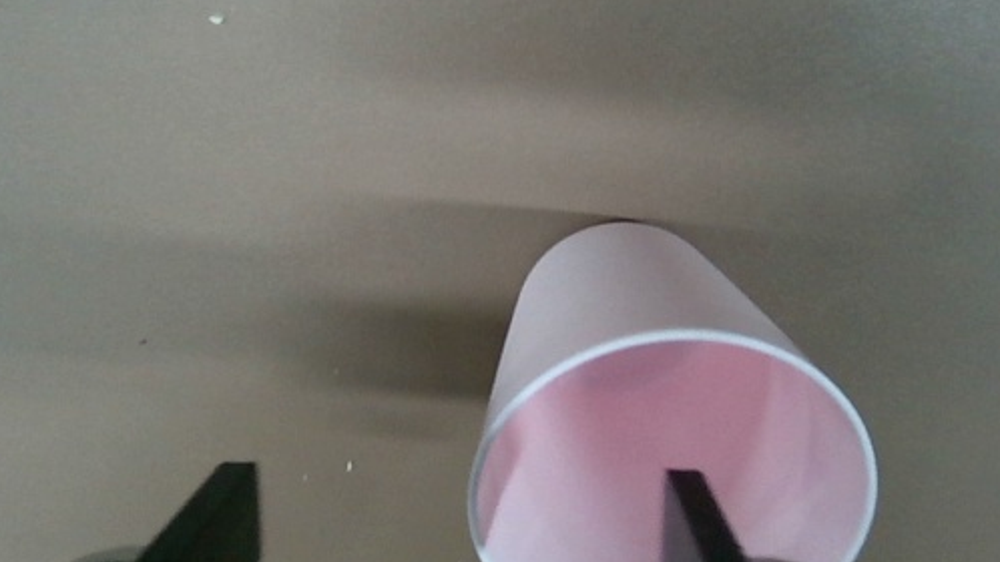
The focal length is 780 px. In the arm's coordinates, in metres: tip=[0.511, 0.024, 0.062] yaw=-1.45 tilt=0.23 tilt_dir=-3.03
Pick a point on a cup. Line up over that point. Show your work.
Cup: at (645, 368)
Spot straight below the gripper: (475, 364)
Error right in the image ~ 0.049 m
Error up in the image ~ -0.001 m
Image right, in the arm's axes = (cos(yaw), sin(yaw)) = (cos(-1.45), sin(-1.45)) = (0.121, -0.993)
Image up, in the arm's axes = (-sin(yaw), cos(yaw)) = (0.993, 0.121)
Move = error right * image right + error up * image up = 0.049 * (0.121, -0.993) + (-0.001) * (0.993, 0.121) = (0.005, -0.049) m
New position = tip + move = (0.511, 0.024) + (0.005, -0.049) = (0.516, -0.025) m
Distance to move = sqrt(0.005**2 + (-0.049)**2) = 0.049 m
Lined up to begin with (within 0.02 m)? 0.049 >= 0.02, so no
